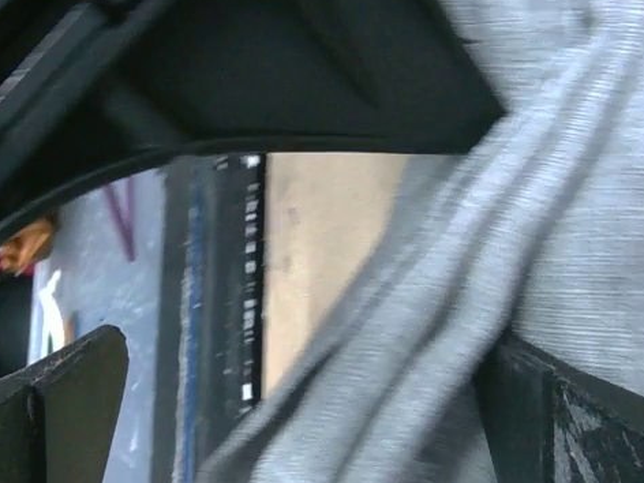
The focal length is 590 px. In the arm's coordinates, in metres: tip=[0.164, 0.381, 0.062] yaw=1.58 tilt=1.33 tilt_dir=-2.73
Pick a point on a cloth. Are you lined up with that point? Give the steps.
Cloth: pixel (347, 482)
Going straight down, the gripper lands at: (311, 335)
Offset right in the picture ≈ 0.010 m
Offset up in the picture ≈ -0.034 m
Picture right, in the arm's axes = (cos(yaw), sin(yaw)) = (cos(1.58), sin(1.58)) = (-0.009, 1.000)
Picture up, in the arm's axes = (-sin(yaw), cos(yaw)) = (-1.000, -0.009)
Move = offset right · picture right + offset up · picture up = 0.010 · (-0.009, 1.000) + (-0.034) · (-1.000, -0.009) = (0.034, 0.010) m
New position = tip + move = (0.164, 0.381) + (0.034, 0.010) = (0.198, 0.391) m
Distance to move = √(0.034² + 0.010²) = 0.035 m
Lined up (within 0.02 m)? 0.035 ≥ 0.02, so no
